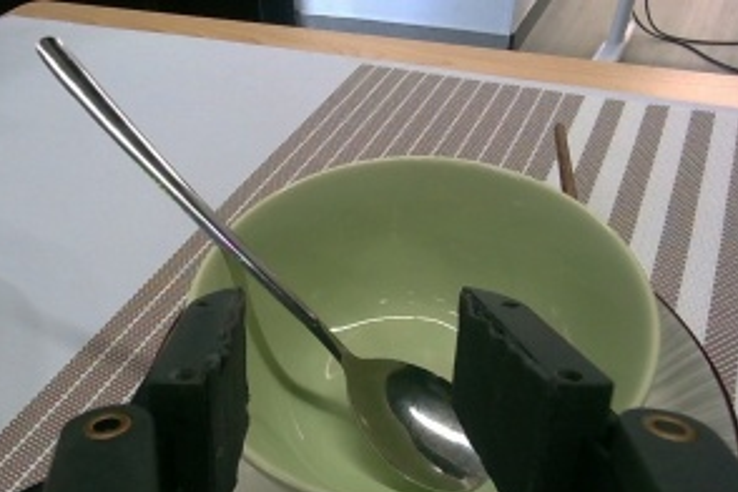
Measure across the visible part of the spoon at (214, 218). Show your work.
True span ≈ 17.5 cm
Opposite edges: (39, 43), (479, 483)
Span in the image = √((479 − 39)² + (483 − 43)²) = 622 px
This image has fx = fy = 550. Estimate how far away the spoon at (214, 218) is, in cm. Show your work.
Depth = focal length × true span / span in the image = 550 × 17.5 / 622 = 15.5 cm
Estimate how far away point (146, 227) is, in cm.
29.7
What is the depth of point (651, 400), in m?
0.177
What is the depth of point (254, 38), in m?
0.486
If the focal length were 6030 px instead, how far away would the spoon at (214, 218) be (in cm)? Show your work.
Depth = focal length × true span / span in the image = 6030 × 17.5 / 622 = 169.7 cm
